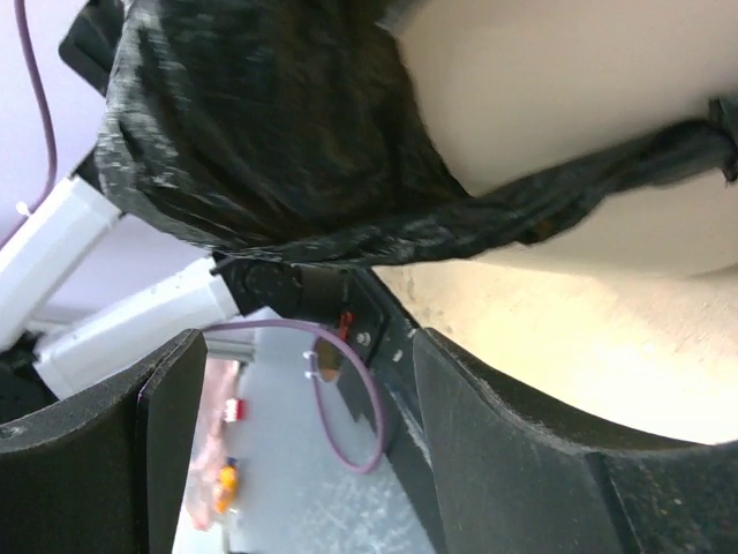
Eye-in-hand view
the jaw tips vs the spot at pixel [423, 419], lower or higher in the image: Higher.
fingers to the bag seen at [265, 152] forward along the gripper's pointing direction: 0.6cm.
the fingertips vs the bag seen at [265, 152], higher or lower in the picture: Lower.
